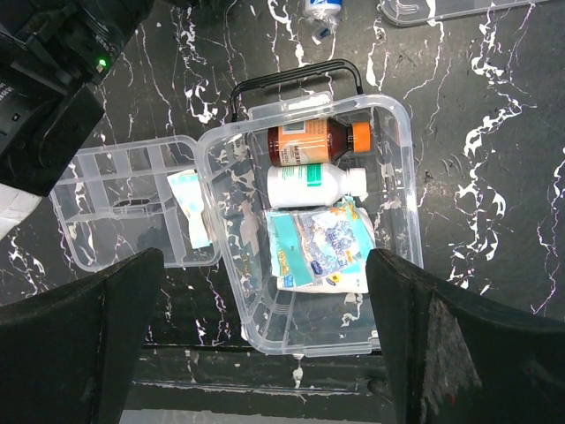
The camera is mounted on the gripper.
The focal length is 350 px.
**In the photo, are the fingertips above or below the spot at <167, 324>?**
above

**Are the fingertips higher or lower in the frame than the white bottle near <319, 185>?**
lower

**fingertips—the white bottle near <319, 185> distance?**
20.8 centimetres

